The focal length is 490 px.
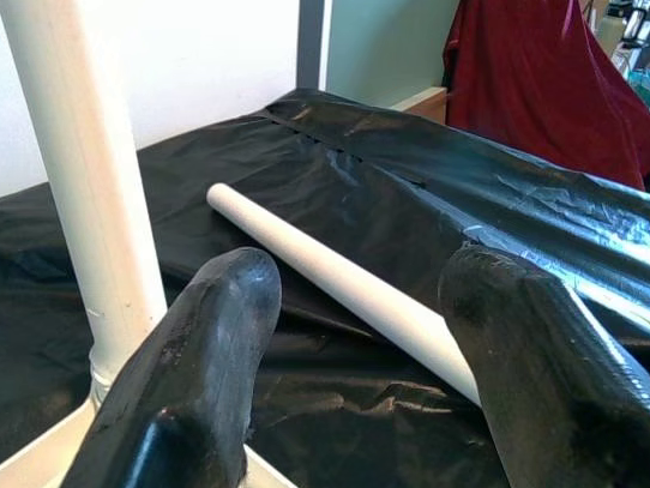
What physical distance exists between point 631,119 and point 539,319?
4.020 ft

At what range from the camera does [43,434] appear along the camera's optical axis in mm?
230

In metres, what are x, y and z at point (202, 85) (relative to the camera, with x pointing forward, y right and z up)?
(0.597, -0.152, 0.197)

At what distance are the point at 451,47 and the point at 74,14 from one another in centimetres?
112.6

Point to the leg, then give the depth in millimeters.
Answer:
(77, 167), 170 millimeters

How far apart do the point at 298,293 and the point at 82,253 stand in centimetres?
17.2

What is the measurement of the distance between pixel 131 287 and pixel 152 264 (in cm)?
1.3

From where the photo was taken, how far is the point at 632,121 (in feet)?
3.50

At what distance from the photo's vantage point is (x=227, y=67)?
625 millimetres

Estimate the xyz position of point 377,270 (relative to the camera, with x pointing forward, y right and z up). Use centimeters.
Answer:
(37.0, 4.0, -2.0)

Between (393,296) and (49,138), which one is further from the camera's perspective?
(393,296)

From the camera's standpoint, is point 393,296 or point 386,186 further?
point 386,186

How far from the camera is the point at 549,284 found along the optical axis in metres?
0.07

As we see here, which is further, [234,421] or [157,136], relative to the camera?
[157,136]

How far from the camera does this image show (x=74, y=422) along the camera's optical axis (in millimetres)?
235

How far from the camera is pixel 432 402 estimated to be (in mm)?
287

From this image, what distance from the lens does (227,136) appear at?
0.57 metres

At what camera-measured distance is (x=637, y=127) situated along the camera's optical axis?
1.06 m
